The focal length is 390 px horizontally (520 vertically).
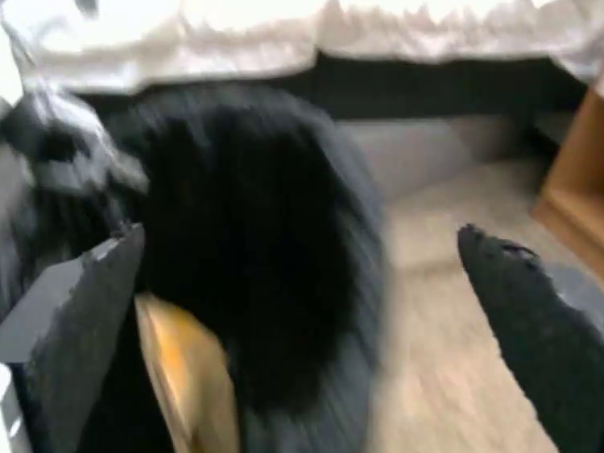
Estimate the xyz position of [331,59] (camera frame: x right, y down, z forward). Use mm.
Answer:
(56, -243, 773)

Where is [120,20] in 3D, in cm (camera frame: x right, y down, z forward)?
(-25.2, -21.5, 53.0)

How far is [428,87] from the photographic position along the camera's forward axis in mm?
919

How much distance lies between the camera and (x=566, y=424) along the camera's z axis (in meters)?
0.088

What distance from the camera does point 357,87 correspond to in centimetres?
83.5

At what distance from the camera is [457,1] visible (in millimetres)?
768

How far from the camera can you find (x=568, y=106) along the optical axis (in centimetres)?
117.6

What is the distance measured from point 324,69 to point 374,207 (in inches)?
22.09

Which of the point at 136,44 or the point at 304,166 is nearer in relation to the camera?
the point at 304,166

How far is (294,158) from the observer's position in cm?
31.9

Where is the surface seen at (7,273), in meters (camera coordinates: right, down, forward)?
(-0.212, 0.025, 0.265)

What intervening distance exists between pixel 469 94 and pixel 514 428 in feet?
1.952

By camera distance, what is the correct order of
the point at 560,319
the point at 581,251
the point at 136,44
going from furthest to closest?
the point at 581,251, the point at 136,44, the point at 560,319

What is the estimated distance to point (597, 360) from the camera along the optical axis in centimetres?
7.9

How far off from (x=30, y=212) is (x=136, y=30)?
0.331 meters

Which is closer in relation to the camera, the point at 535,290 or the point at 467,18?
the point at 535,290

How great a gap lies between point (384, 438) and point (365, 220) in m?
0.413

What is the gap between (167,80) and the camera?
0.634 m

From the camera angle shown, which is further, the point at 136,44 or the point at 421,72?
the point at 421,72

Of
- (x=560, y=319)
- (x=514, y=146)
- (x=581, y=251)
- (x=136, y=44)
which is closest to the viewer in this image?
(x=560, y=319)

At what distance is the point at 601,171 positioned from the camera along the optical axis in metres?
1.111

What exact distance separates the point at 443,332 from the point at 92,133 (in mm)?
659

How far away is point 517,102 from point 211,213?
3.230ft
